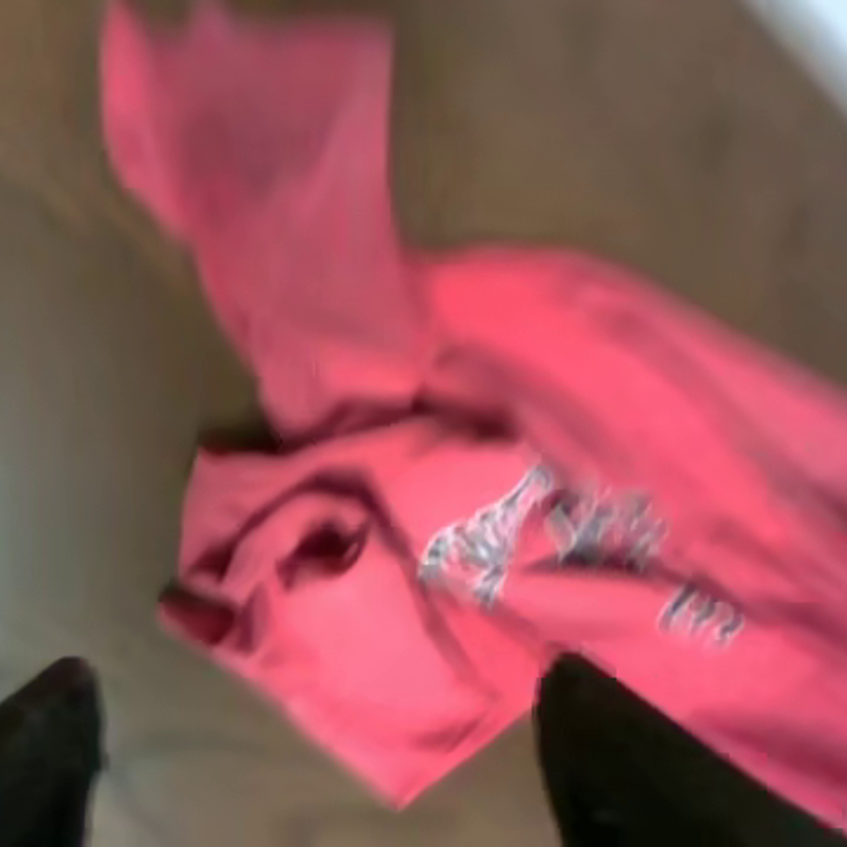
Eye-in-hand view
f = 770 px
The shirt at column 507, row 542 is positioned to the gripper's right.
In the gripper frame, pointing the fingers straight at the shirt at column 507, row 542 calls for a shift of 3.9 inches right and 6.4 inches down.
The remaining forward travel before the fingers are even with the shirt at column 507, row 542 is 10.5 inches.
